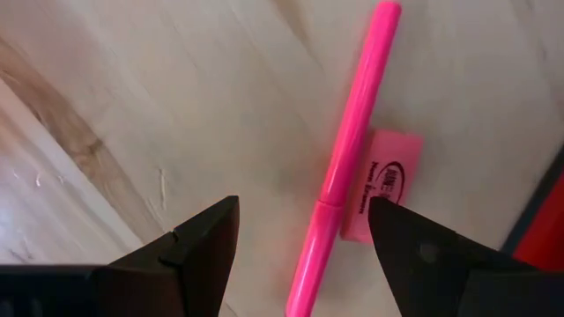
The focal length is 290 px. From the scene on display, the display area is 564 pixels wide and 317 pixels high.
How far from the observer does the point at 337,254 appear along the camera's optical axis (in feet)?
0.426

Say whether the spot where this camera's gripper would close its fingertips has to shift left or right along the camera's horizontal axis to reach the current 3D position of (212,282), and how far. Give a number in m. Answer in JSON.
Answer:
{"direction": "left", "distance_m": 0.029}

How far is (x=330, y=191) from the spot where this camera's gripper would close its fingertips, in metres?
0.012

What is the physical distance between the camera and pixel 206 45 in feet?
0.357

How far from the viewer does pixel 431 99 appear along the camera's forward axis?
0.114 m

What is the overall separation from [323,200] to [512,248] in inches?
3.55

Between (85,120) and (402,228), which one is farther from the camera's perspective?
(85,120)

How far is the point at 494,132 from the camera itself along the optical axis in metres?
0.118

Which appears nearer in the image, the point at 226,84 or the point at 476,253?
the point at 476,253

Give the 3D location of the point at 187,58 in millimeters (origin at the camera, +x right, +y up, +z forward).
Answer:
(-37, 40, 110)

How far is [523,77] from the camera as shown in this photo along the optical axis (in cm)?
11.3

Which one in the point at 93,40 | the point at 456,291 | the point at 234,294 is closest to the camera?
the point at 456,291

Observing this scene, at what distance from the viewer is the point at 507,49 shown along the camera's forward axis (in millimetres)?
110

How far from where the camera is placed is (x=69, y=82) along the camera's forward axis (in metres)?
0.111

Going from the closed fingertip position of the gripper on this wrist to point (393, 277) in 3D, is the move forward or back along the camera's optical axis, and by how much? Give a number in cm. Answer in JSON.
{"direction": "back", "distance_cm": 2.2}

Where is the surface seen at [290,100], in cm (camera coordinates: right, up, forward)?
(0.3, 2.4, 11.4)

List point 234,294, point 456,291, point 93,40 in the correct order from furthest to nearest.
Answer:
point 234,294 → point 93,40 → point 456,291

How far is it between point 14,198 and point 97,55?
0.073m

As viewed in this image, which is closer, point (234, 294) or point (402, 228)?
point (402, 228)

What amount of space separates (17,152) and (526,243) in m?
0.220

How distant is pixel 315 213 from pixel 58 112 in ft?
0.367

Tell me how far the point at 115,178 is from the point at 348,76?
4.15 inches

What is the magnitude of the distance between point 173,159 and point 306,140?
56 mm

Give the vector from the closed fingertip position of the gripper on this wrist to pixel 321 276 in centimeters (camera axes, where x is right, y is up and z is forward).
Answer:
(0.6, -3.0, 1.0)

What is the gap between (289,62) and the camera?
0.111 m

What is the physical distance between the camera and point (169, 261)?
0.061 meters

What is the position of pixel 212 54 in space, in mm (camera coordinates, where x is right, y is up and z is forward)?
(-27, 41, 110)
